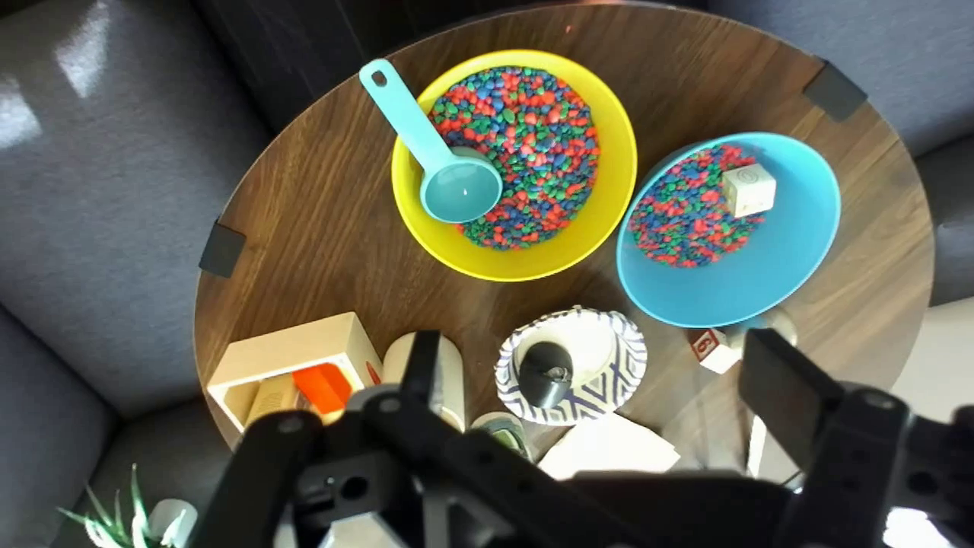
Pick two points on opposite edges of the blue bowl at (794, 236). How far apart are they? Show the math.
Real span ≈ 15.6 cm
Edges: (699, 144), (756, 315)
Span in pixels = √((756 − 699)² + (315 − 144)²) = 180 px
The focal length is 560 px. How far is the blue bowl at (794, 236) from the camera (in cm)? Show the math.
Distance = focal length × real span ÷ span in pixels = 560 × 15.6 ÷ 180 = 48.5 cm
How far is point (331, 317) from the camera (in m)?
0.53
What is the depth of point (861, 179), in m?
0.49
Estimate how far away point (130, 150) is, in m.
1.05
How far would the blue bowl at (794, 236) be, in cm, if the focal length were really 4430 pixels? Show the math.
Distance = focal length × real span ÷ span in pixels = 4430 × 15.6 ÷ 180 = 383.9 cm
